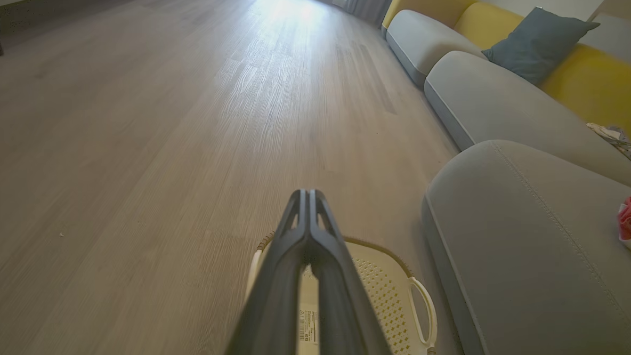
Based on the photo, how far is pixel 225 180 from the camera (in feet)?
2.282

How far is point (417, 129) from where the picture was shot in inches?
51.85

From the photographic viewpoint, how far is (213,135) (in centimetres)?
80.2

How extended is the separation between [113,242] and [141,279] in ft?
0.331

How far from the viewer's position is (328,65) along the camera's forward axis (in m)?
1.534

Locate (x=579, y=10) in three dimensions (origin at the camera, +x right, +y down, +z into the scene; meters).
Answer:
(1.696, -1.069, 1.524)

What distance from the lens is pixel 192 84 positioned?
95.1 cm

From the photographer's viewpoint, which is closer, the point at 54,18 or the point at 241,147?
the point at 241,147

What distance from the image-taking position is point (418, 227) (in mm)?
811

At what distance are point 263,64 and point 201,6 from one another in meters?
0.762

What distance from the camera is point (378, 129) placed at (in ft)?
3.877

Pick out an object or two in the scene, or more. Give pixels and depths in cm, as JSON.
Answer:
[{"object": "blue-grey cushion", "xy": [540, 43], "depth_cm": 136.0}, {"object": "basket", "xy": [397, 296], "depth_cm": 49.9}]

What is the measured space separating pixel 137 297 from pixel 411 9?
9.530ft

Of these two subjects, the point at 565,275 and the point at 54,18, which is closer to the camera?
the point at 565,275

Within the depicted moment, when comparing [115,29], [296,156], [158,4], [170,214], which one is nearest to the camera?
[170,214]

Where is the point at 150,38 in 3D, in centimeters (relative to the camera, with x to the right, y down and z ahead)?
(-72.6, -61.1, 109.1)

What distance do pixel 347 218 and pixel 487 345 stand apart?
39.8 centimetres

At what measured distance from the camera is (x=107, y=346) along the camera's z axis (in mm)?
392
